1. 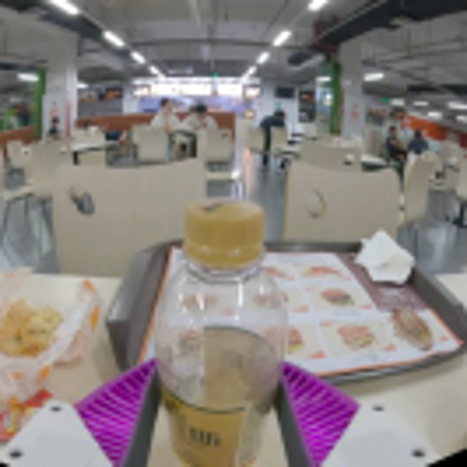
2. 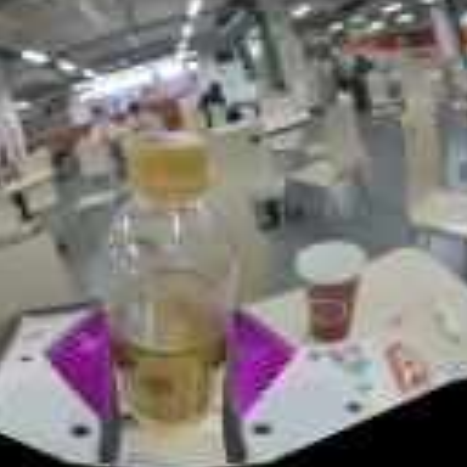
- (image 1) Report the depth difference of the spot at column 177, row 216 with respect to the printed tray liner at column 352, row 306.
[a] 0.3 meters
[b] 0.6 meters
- [a]
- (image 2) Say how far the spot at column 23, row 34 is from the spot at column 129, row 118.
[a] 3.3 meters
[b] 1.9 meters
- [a]
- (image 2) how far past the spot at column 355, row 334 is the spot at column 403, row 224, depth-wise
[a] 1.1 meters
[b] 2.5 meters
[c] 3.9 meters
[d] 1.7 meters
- [d]
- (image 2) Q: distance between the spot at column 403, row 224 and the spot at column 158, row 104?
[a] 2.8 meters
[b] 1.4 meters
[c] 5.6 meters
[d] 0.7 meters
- [c]
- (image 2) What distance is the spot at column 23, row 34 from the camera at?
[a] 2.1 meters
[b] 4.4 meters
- [b]
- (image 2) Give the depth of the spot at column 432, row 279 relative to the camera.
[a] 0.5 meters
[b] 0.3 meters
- [a]
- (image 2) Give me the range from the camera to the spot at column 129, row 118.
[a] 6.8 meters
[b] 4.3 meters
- [b]
